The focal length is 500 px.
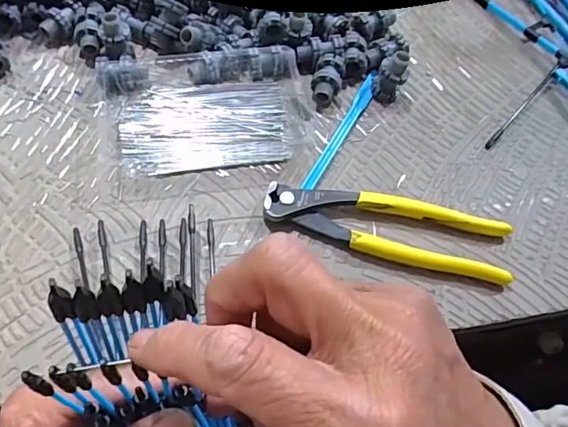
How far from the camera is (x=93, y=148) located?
363 mm

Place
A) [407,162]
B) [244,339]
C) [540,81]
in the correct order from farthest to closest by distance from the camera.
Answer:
1. [540,81]
2. [407,162]
3. [244,339]

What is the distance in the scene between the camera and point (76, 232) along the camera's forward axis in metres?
0.327

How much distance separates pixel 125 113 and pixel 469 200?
26.3cm

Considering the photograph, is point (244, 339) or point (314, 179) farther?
point (314, 179)

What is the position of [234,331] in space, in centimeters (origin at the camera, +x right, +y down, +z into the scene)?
(-1.4, 3.2, 13.5)

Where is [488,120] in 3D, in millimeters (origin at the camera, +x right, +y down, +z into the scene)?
(162, -74, 393)

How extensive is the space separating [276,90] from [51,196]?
0.185 meters

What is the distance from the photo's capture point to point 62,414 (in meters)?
0.195

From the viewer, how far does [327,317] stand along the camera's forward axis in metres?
0.137

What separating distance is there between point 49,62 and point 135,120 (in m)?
0.098

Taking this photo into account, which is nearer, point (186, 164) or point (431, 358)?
point (431, 358)

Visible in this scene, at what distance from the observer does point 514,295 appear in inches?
12.65

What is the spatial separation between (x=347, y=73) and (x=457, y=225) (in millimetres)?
158

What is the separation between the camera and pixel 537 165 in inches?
14.69

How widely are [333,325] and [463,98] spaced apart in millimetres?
324

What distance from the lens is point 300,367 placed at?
131 millimetres

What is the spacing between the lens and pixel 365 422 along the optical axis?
122mm

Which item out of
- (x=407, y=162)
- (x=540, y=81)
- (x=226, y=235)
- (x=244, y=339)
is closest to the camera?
(x=244, y=339)

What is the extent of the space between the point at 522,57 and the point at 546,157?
4.27 inches

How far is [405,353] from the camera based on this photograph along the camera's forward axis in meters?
0.135

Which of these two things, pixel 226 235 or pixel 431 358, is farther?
pixel 226 235

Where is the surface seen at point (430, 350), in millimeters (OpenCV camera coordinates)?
(42, 39, 143)
